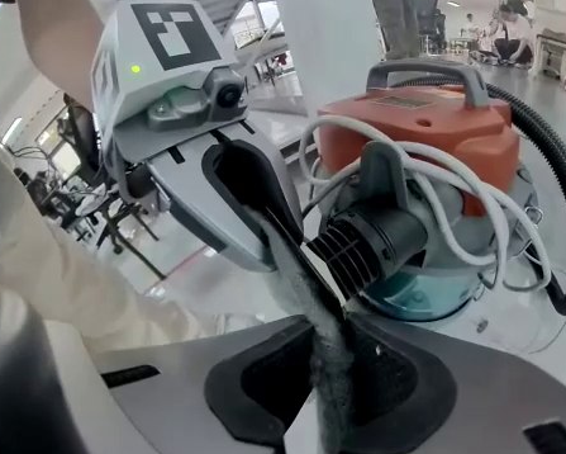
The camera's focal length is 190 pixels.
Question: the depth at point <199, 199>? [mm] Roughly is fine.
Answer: Roughly 114mm.

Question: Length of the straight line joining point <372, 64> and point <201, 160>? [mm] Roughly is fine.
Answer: Roughly 735mm.

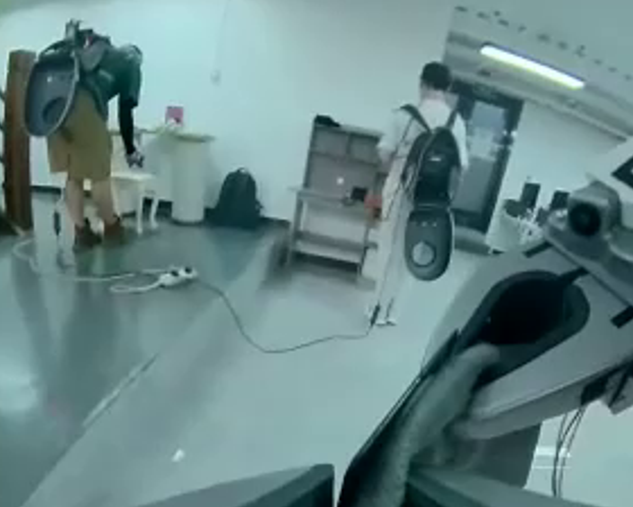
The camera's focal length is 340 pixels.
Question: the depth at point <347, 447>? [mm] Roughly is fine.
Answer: Roughly 1222mm.

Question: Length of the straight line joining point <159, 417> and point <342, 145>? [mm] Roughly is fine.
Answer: Roughly 2492mm.

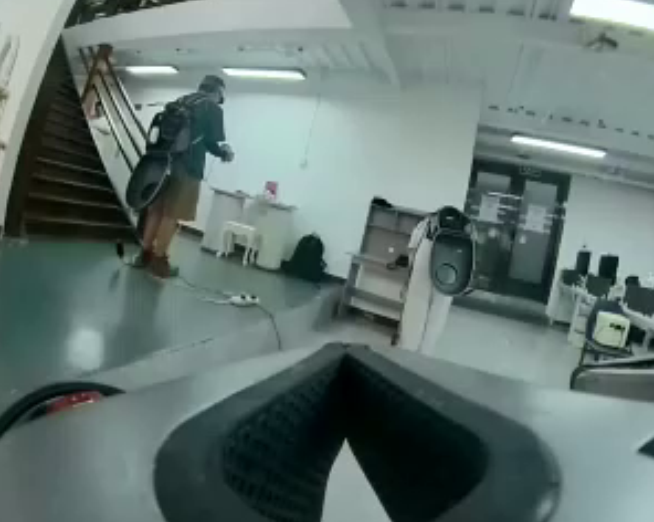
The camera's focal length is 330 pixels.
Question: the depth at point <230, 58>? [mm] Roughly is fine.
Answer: Roughly 3887mm.

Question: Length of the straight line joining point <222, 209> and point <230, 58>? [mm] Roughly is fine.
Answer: Roughly 2139mm.

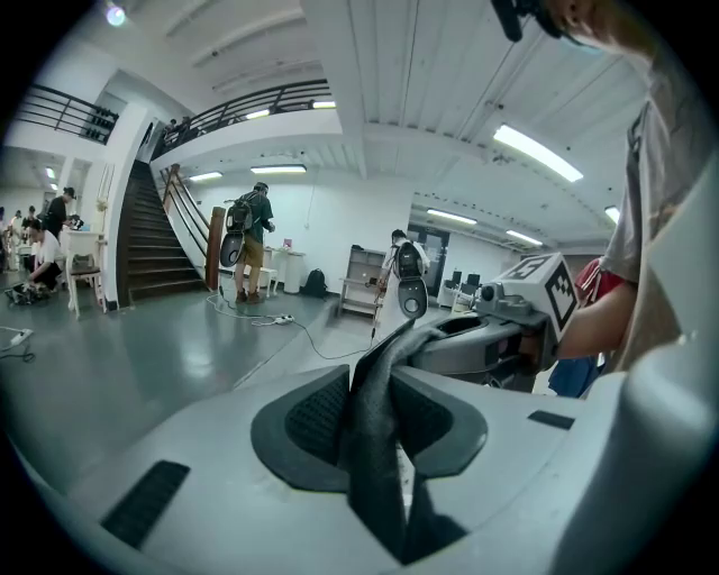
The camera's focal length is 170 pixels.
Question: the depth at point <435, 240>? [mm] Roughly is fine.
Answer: Roughly 5437mm.

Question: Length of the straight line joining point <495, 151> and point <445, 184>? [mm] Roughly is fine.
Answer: Roughly 1372mm.

